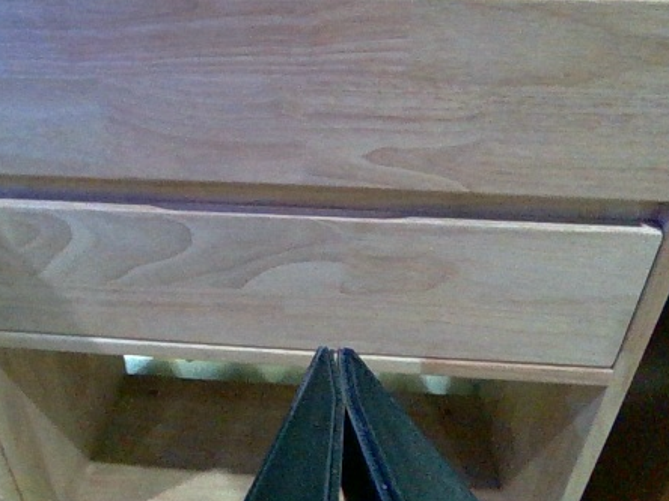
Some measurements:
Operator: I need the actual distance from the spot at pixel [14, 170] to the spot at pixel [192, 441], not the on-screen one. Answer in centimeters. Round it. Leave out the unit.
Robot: 53
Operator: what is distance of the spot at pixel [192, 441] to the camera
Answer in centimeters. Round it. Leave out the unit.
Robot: 84
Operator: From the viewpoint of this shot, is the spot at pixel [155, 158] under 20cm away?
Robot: no
